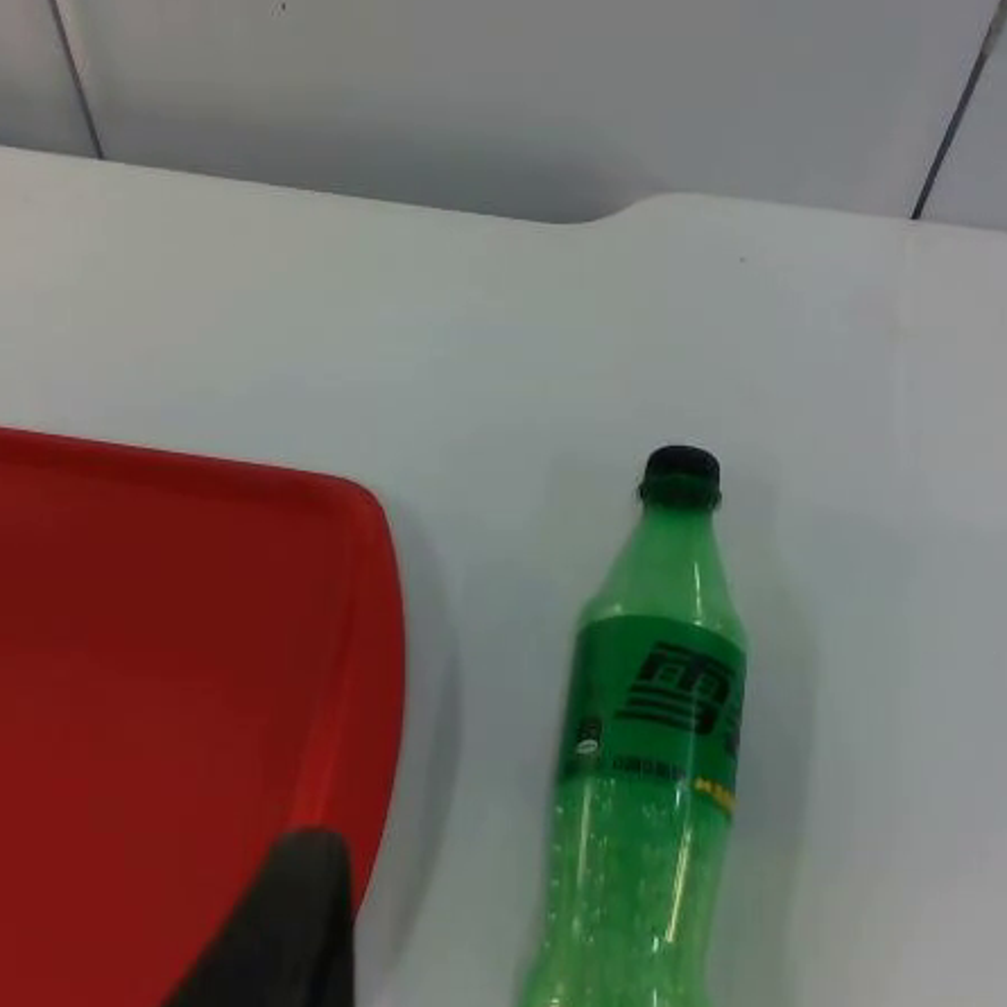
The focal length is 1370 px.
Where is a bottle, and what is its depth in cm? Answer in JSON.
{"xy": [652, 711], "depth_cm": 45.9}
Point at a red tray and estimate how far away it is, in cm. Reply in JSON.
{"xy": [23, 686], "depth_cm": 53.1}
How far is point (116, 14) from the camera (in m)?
0.619
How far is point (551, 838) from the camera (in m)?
0.498
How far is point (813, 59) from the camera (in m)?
0.567
